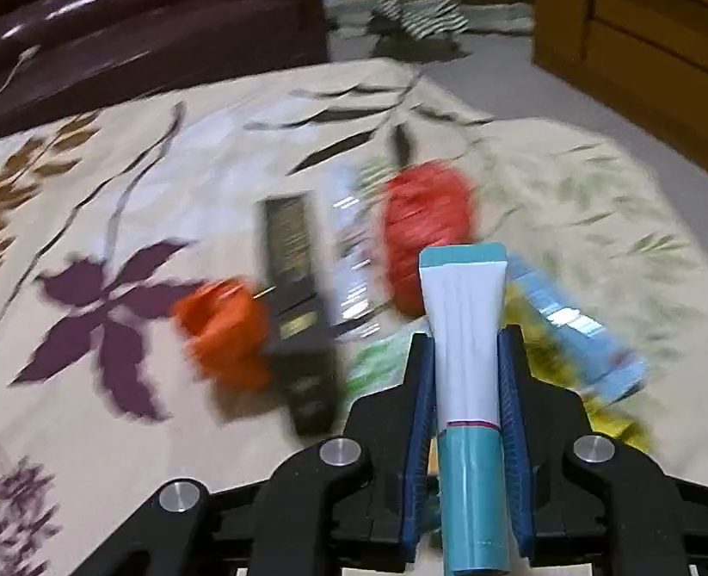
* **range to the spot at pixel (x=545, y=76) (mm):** 1753
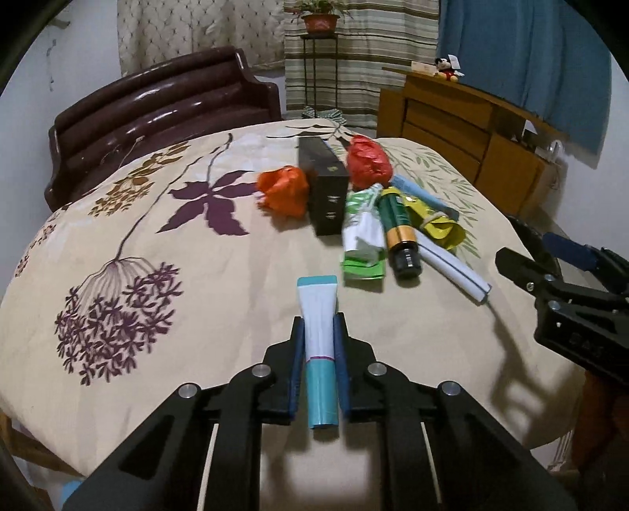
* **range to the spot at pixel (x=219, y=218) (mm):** 210
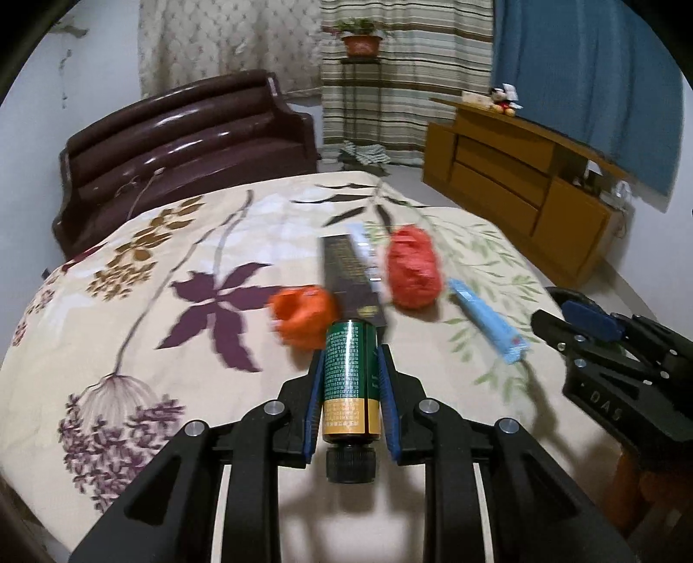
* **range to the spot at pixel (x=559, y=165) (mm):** 837
